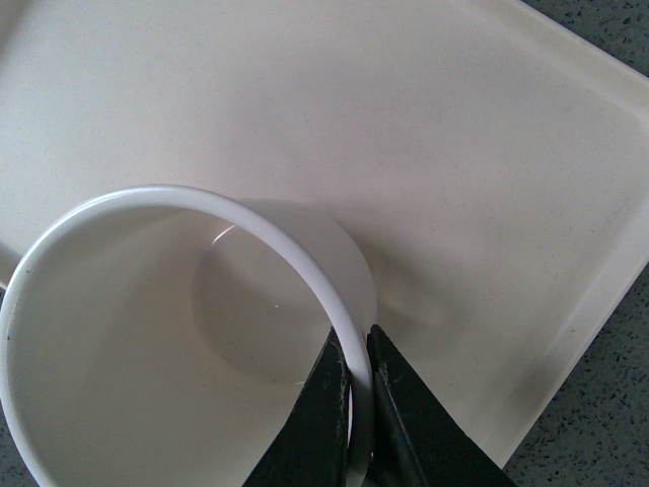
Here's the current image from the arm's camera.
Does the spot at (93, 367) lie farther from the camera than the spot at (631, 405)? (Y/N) N
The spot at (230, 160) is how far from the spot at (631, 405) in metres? 0.209
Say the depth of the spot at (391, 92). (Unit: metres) 0.178
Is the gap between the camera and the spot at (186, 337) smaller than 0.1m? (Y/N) N
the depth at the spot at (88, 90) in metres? 0.184
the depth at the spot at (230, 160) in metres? 0.182
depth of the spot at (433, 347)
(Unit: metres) 0.179
